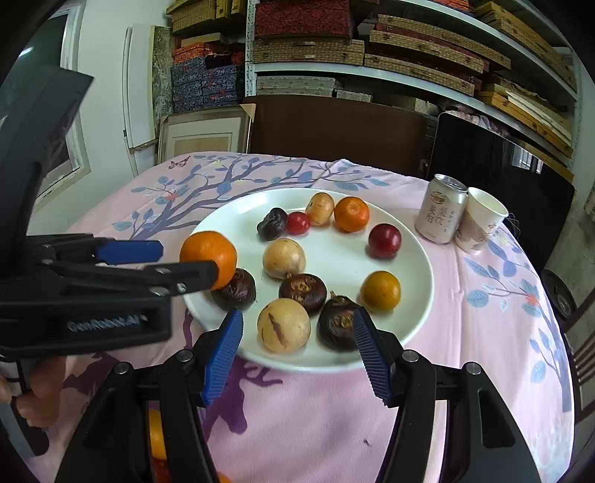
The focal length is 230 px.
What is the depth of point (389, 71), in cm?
71.3
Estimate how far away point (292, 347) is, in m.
0.14
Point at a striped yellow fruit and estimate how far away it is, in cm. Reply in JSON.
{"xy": [283, 324], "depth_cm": 14.8}
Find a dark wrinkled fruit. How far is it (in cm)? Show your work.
Position in the image: (234, 290)
Edges: (220, 308), (253, 278)
Apparent span = sqrt((253 - 220)**2 + (308 - 278)**2) = 45 px
Actual span ~ 3.9 cm
Distance = focal length * actual span / apparent span = 230 * 3.9 / 45 = 19.9 cm
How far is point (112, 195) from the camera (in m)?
0.38
